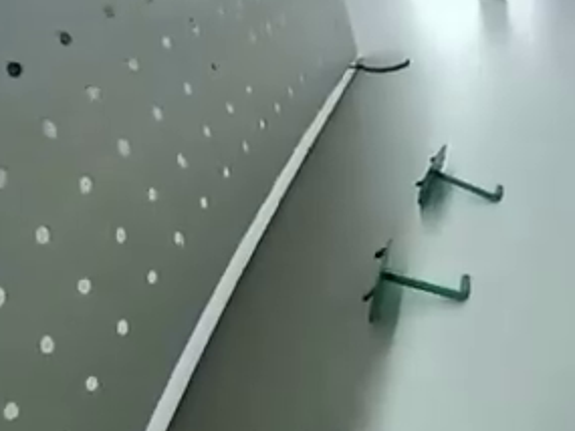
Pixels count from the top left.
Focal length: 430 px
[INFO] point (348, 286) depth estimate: 20 centimetres
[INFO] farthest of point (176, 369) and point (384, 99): point (384, 99)
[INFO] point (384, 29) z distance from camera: 55 centimetres
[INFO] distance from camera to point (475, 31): 47 centimetres
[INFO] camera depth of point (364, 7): 71 centimetres
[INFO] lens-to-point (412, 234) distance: 22 centimetres
